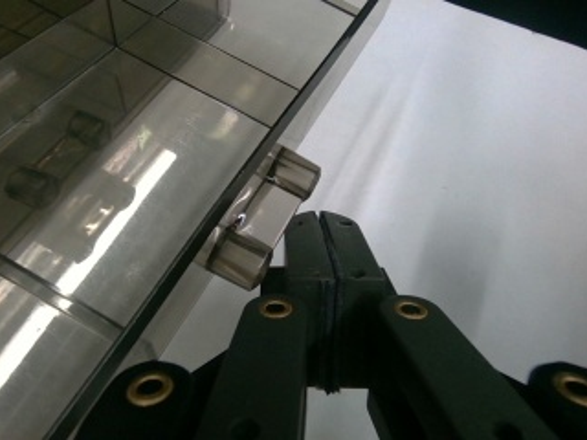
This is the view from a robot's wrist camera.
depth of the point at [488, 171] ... 17.2 centimeters
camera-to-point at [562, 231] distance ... 16.2 centimeters
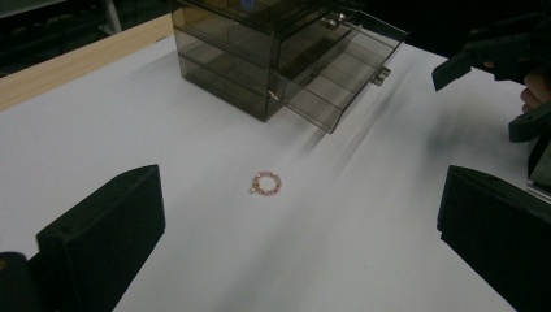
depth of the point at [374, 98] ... 37.7 centimeters
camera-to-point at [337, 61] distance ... 42.5 centimeters
